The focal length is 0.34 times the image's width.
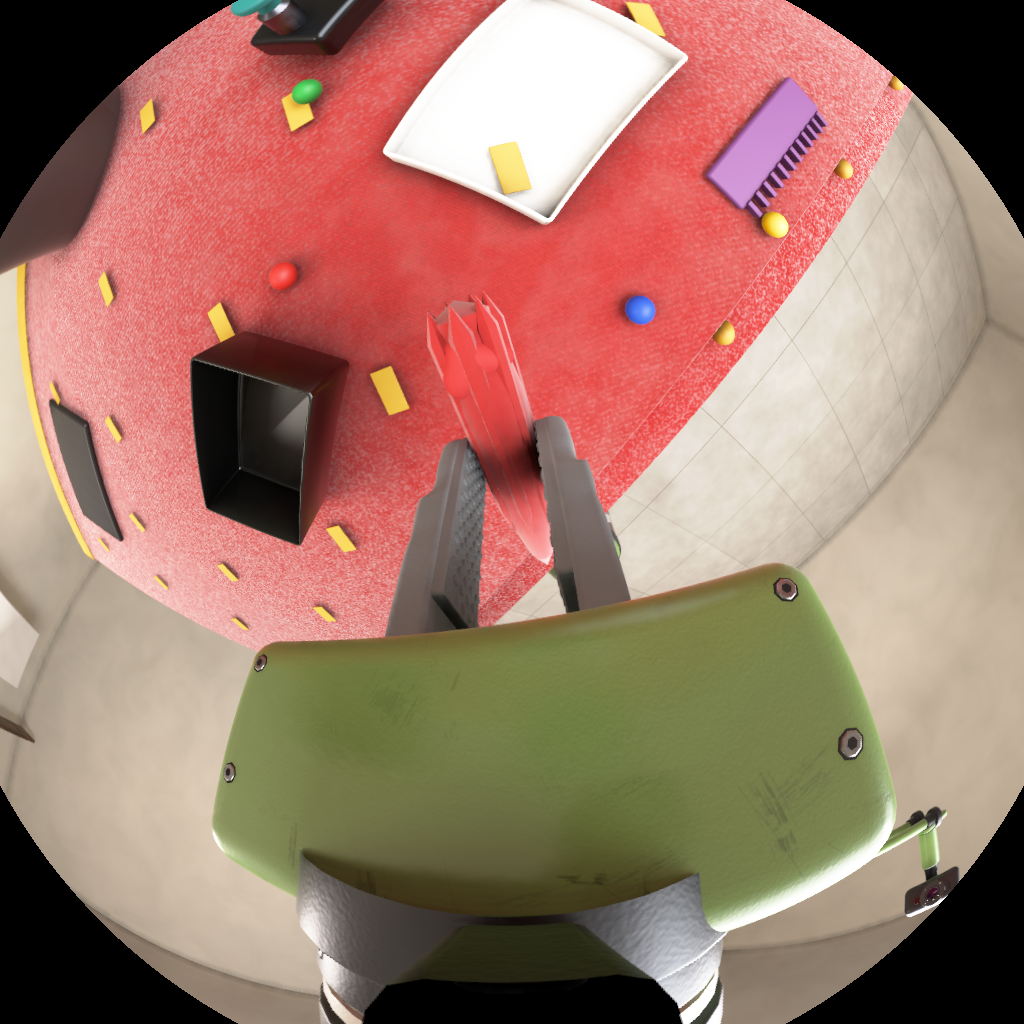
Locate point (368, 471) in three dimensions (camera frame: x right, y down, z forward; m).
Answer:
(-0.156, -0.044, 0.358)

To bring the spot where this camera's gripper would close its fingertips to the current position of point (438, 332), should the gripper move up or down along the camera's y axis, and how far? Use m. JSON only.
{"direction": "up", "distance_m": 0.020}

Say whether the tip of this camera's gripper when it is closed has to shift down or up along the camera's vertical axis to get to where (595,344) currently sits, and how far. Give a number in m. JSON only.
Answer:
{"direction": "up", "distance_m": 0.114}

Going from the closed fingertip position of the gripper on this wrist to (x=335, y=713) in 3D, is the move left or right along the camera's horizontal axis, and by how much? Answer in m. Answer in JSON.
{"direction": "left", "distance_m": 0.026}

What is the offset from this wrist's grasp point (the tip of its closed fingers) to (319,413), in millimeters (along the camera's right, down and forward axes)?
(-155, -48, 105)

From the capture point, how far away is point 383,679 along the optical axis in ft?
0.154

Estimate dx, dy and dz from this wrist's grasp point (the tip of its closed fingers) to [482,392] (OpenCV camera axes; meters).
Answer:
(-0.007, -0.003, -0.043)

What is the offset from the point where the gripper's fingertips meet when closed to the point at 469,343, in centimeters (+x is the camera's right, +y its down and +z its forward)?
(-1.0, -1.5, -5.3)

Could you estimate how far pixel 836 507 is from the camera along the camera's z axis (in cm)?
140.4

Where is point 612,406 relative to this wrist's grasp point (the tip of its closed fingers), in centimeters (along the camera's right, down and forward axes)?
(9.8, -6.9, 17.3)

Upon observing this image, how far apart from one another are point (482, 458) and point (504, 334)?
43 mm

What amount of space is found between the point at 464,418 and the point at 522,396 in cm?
2.0

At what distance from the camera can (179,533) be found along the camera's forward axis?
1.367 ft

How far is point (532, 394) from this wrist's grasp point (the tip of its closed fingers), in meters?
0.183

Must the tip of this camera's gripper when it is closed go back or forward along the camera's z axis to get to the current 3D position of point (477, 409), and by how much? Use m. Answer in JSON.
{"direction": "back", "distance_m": 0.038}

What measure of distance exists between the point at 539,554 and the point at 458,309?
0.109 meters

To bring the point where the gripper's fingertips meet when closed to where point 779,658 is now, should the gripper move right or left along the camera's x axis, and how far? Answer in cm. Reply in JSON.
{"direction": "right", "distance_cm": 3.5}

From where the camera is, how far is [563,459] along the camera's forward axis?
98mm

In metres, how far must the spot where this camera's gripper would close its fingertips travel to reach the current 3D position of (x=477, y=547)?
0.057

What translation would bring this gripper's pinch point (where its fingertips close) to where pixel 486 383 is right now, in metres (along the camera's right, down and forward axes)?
(-0.006, -0.006, -0.044)
